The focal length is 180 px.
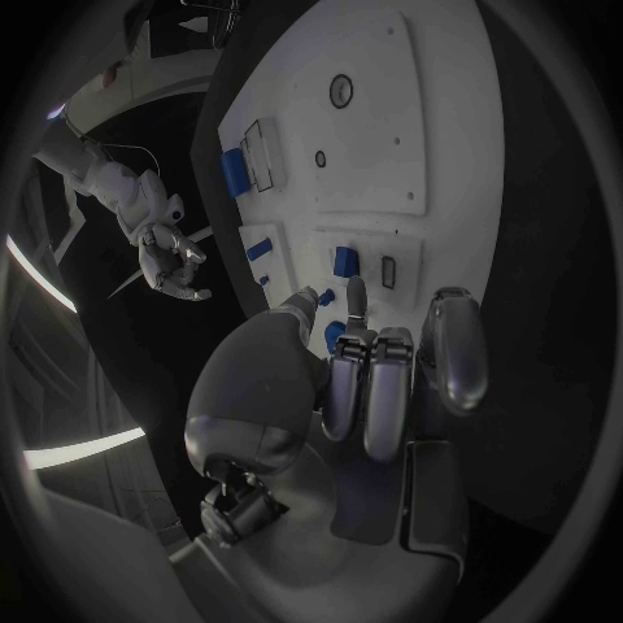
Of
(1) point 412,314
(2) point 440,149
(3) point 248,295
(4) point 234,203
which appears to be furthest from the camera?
(3) point 248,295

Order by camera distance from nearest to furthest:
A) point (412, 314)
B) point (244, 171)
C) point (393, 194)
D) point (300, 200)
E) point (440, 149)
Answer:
1. point (440, 149)
2. point (393, 194)
3. point (412, 314)
4. point (300, 200)
5. point (244, 171)

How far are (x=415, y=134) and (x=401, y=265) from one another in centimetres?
7.7

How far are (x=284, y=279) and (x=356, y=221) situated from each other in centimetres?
14.9

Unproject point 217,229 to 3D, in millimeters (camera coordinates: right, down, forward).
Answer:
(-321, -223, 503)

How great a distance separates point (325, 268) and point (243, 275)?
37.2cm

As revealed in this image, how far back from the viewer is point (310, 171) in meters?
0.147

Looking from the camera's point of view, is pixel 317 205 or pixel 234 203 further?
pixel 234 203

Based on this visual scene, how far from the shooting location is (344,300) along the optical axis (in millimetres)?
210

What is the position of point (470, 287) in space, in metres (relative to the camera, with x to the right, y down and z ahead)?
(0.113, -0.015, 0.097)

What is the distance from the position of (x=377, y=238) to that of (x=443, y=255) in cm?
5.3

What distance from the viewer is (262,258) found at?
0.958 feet

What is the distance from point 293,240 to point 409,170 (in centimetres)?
16.6

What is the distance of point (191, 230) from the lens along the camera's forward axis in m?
1.145

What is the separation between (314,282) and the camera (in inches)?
9.35

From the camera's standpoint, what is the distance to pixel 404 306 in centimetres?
14.1

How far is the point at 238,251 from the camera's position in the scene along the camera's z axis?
0.435m

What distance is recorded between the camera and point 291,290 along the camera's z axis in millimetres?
271

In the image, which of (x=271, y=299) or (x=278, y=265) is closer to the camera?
(x=278, y=265)

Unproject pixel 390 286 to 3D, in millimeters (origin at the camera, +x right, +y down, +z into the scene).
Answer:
(64, -19, 143)

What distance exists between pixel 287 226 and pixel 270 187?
5.2 cm

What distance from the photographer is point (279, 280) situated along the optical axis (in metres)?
0.285

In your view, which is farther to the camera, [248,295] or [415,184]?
[248,295]
